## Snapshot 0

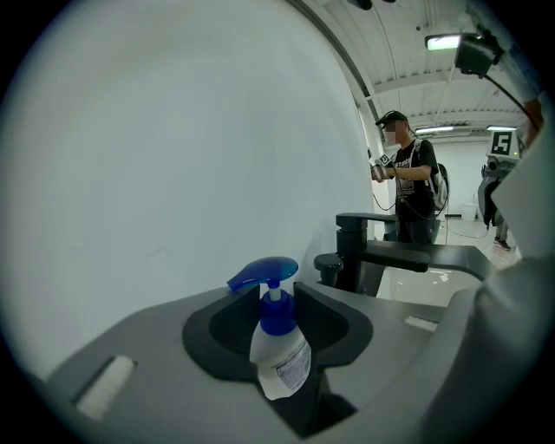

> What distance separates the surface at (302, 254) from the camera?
Roughly 20.1 cm
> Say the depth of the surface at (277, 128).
Roughly 16.2 cm
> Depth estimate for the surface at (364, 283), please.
Roughly 26.8 cm
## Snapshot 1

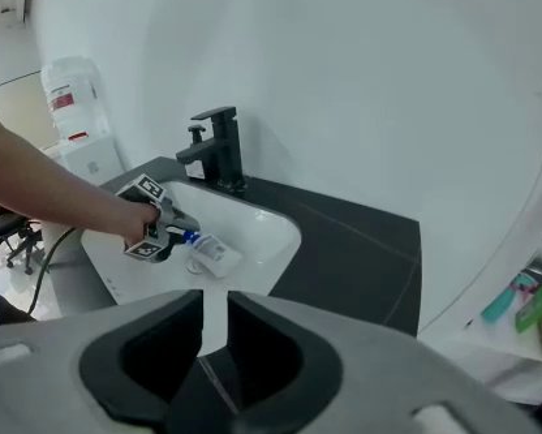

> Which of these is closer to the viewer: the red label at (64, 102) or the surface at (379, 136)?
The surface at (379, 136)
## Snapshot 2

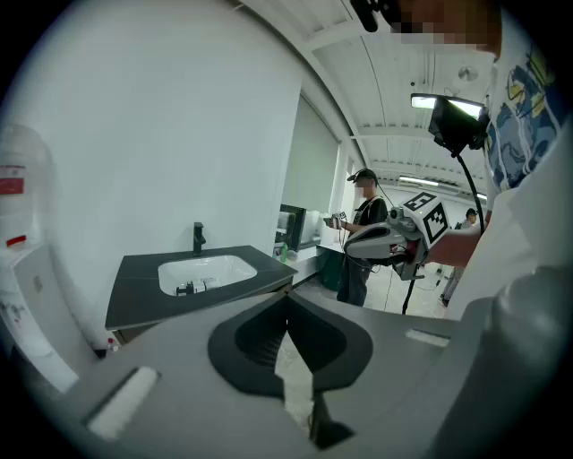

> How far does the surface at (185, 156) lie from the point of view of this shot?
Roughly 55.0 cm
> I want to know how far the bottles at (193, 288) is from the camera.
Roughly 51.8 cm
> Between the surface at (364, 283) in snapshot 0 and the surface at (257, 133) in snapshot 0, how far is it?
Roughly 37.1 cm
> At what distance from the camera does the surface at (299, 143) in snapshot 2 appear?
Roughly 141.9 cm
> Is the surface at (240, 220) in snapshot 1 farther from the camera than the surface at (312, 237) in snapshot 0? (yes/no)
Yes
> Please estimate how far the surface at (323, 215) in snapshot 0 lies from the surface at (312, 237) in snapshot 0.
Roughly 5.4 cm
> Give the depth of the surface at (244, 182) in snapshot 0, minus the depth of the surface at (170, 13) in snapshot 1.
-16.5 cm
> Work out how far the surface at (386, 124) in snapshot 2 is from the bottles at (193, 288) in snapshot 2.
Roughly 315.3 cm
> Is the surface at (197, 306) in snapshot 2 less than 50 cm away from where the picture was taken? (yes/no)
Yes
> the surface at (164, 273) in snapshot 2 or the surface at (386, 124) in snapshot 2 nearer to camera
The surface at (164, 273) in snapshot 2
